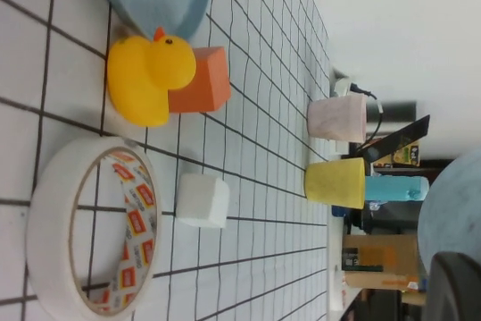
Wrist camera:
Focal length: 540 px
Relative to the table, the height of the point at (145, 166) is 0.018 m.
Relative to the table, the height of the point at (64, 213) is 0.016 m.
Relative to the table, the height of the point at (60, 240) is 0.016 m.
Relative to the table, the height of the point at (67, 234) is 0.018 m.
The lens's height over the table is 0.164 m.
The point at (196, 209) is 0.016 m above the table.
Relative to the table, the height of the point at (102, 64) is 0.000 m.
